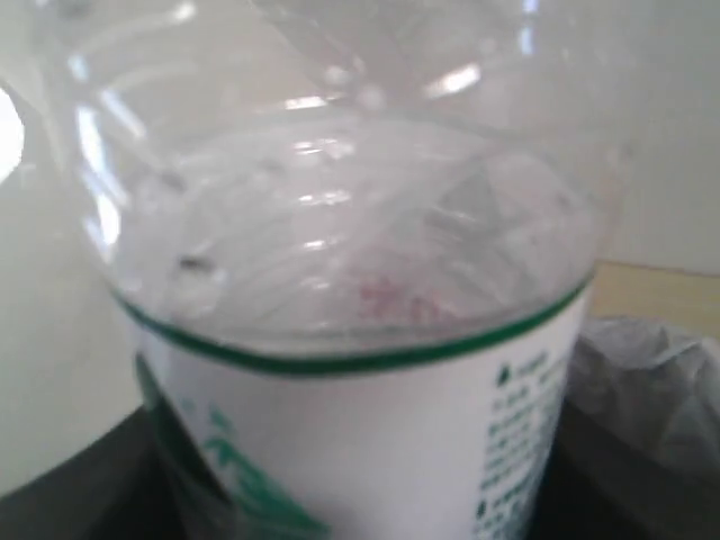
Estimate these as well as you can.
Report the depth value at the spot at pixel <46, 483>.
Roughly 7 centimeters
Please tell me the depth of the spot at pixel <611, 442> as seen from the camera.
Roughly 8 centimeters
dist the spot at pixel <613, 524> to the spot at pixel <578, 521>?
Roughly 1 centimeter
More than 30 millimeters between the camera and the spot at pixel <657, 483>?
Yes
